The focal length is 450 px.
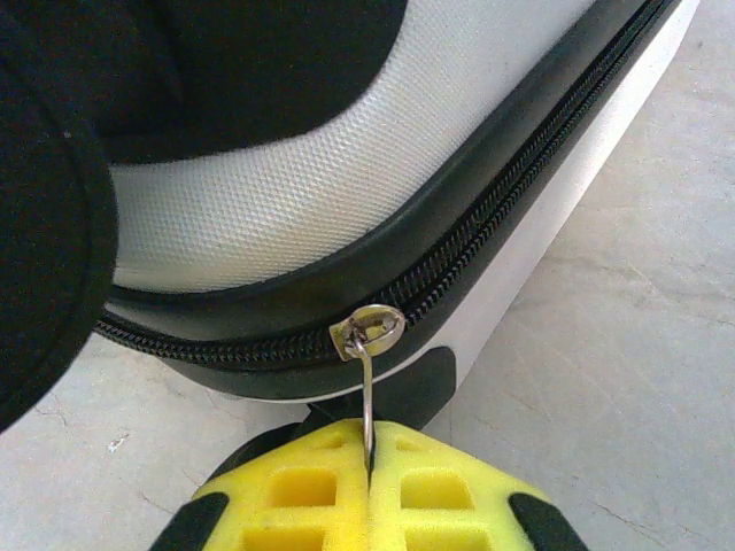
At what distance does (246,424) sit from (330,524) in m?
0.174

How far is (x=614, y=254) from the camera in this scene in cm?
22.8

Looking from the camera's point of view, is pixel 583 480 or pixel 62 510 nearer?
pixel 583 480

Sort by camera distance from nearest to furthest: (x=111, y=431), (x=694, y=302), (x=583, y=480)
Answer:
(x=583, y=480) → (x=694, y=302) → (x=111, y=431)

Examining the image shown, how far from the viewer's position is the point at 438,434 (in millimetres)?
196

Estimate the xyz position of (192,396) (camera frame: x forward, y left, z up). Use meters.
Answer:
(0.235, 0.089, -0.062)

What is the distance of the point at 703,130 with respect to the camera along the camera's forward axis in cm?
26.3

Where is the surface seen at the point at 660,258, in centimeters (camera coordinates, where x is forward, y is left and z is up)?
(22.0, -14.7, 0.9)

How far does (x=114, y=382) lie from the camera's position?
0.824 ft

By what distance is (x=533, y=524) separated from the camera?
57 millimetres

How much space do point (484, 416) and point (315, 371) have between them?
4.89 inches

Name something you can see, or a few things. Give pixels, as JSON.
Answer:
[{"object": "zipper band", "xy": [494, 241]}]

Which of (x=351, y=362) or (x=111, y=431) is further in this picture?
(x=111, y=431)

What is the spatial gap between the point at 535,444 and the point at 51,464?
237 millimetres

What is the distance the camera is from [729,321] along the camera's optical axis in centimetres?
19.5

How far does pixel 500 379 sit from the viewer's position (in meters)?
0.204

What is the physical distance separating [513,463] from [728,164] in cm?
20.5

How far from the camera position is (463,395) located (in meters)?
0.203
